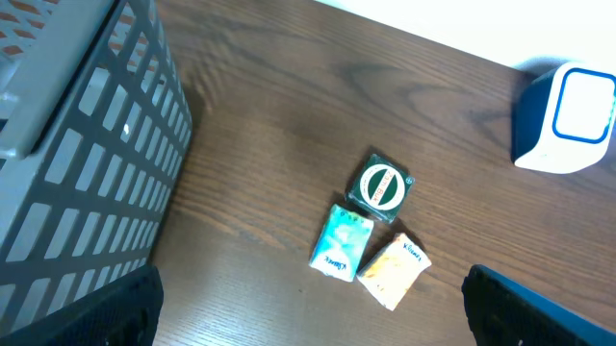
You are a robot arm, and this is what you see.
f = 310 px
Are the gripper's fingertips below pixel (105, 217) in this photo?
yes
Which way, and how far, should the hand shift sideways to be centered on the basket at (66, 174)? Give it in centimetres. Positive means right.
-11.9
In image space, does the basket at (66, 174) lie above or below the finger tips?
above
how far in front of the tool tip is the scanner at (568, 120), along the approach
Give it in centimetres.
29.3
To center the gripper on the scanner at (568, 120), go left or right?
right
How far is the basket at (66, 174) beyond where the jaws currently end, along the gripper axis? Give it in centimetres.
6.5
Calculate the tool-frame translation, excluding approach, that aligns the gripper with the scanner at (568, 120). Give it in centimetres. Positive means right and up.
31.1, -3.5
